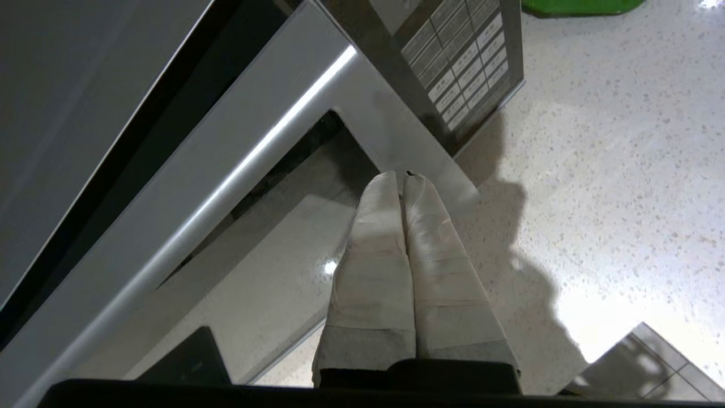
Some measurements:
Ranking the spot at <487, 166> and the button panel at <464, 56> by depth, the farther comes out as the spot at <487, 166>.
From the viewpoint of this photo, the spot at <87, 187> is 148 mm away.
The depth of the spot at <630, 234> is 293 mm.
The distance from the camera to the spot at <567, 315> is 304 mm.
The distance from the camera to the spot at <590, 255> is 301 mm.
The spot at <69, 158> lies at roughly 147 mm from the camera.
